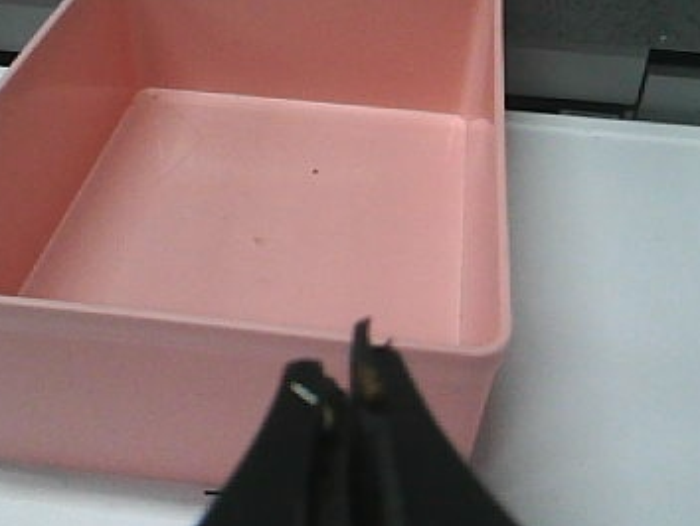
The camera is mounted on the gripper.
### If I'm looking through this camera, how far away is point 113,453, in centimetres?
Approx. 39.8 cm

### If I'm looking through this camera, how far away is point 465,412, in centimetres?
Approx. 35.5 cm

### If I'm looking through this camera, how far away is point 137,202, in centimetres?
Approx. 54.3 cm

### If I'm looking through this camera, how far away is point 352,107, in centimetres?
Approx. 62.8 cm

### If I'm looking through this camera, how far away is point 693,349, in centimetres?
Approx. 48.0 cm

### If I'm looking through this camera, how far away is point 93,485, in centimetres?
Approx. 40.8 cm

